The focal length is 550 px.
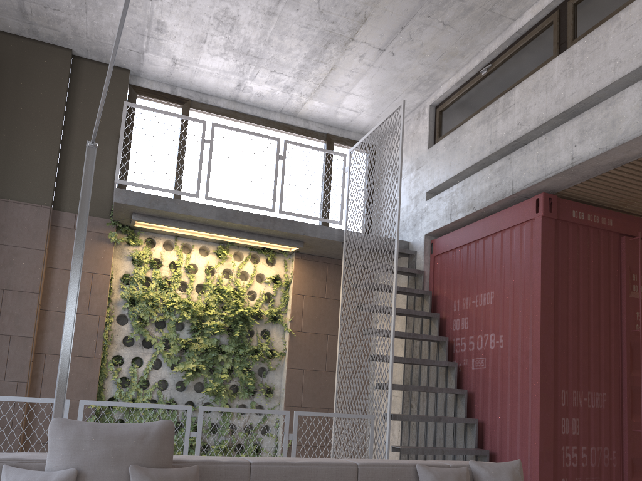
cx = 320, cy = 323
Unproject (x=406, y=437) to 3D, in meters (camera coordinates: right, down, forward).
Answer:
(1.06, 1.41, 6.79)

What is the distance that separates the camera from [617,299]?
17.9ft

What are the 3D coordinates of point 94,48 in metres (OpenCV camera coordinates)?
(-2.72, -3.30, 6.60)

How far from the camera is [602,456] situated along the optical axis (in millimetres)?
5182

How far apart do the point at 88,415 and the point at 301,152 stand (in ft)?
14.9

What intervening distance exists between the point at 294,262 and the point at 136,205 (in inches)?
89.7

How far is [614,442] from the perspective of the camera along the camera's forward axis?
5248mm

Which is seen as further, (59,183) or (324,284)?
(324,284)

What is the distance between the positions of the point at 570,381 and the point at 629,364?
0.74 m

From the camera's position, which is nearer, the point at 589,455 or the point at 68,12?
the point at 589,455

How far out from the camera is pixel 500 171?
5640 mm

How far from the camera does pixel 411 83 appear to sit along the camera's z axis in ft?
22.7

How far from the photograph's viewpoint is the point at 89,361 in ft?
21.2

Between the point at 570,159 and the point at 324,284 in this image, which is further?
the point at 324,284

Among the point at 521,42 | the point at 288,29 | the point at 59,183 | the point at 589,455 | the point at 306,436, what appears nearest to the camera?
the point at 589,455

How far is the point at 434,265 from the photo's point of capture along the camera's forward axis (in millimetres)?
6830

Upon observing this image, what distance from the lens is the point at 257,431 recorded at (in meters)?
7.25

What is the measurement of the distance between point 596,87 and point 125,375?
577cm

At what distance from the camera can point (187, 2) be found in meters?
5.72

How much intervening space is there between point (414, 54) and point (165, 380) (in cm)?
492

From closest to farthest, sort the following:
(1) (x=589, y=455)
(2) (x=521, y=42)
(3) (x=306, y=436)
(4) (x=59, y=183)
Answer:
(1) (x=589, y=455)
(2) (x=521, y=42)
(4) (x=59, y=183)
(3) (x=306, y=436)

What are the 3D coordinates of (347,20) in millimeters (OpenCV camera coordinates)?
(283, -3212, 5836)

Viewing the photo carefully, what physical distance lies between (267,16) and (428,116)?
7.95 ft
